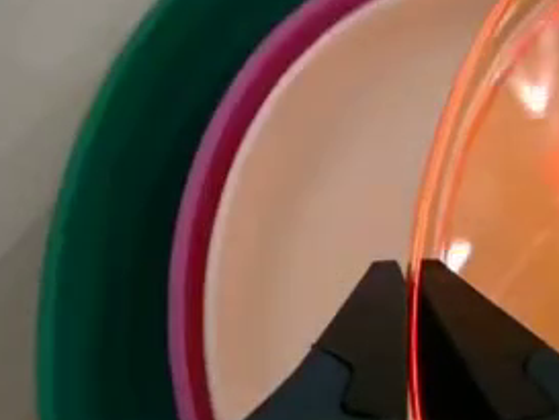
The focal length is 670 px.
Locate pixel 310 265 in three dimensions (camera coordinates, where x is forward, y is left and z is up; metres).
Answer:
(0.169, -0.008, -0.014)

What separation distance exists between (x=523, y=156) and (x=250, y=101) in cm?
6.1

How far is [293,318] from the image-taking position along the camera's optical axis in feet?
0.54

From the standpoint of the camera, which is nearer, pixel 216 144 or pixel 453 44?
pixel 216 144

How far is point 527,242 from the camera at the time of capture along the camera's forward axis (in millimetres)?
138

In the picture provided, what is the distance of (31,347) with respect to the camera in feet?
0.53

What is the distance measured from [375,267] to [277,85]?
0.07 m

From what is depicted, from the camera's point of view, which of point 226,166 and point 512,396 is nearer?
point 512,396

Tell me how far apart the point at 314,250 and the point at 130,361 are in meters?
0.05

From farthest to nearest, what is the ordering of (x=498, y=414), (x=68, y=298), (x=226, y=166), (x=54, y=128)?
(x=54, y=128)
(x=226, y=166)
(x=68, y=298)
(x=498, y=414)

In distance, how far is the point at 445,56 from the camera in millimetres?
180

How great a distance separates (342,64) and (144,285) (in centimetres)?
7.2

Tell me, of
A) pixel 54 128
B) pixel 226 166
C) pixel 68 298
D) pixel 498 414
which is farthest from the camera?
pixel 54 128

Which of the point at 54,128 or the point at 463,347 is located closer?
the point at 463,347

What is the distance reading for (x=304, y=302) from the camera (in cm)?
16.7

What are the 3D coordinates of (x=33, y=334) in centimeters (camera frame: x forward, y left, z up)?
(16.1, 5.7, -2.9)

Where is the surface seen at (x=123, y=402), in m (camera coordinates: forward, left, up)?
(0.136, 0.030, -0.038)

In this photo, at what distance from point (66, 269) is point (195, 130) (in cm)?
4.3

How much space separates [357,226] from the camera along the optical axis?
0.18 meters

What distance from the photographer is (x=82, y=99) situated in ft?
0.57

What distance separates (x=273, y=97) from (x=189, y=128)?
20 mm

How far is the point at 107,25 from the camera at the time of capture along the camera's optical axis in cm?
17.9

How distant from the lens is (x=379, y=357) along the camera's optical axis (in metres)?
0.07
